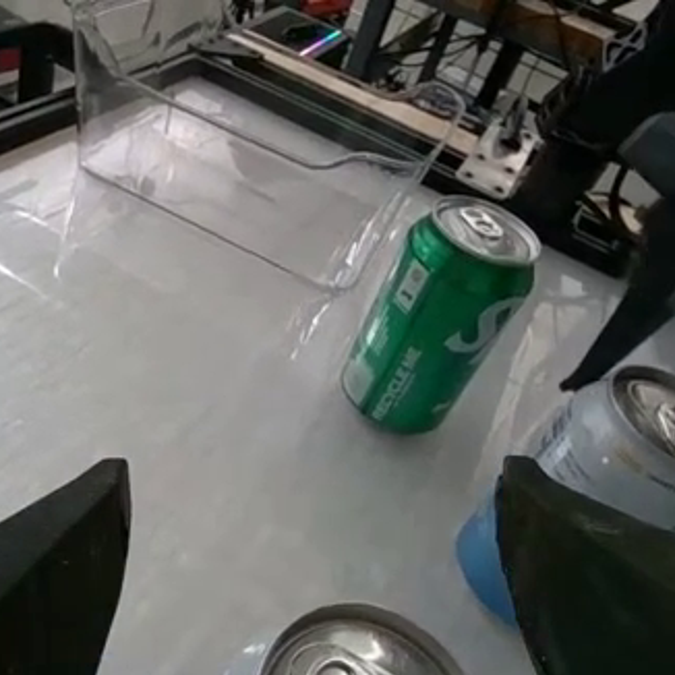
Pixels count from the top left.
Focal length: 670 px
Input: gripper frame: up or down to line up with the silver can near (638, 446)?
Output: down
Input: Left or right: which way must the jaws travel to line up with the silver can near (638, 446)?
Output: right
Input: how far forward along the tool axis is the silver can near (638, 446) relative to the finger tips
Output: 12.1 centimetres
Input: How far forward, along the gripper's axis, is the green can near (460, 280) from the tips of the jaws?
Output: 21.3 centimetres
